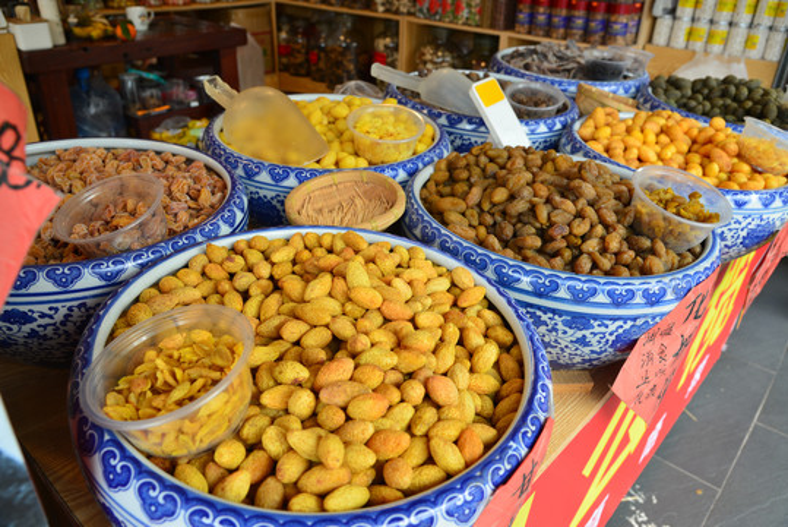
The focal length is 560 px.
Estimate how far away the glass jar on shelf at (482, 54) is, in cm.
342.6
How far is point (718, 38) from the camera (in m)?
2.537
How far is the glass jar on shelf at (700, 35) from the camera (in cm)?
256.2
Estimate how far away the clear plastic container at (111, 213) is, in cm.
84.8
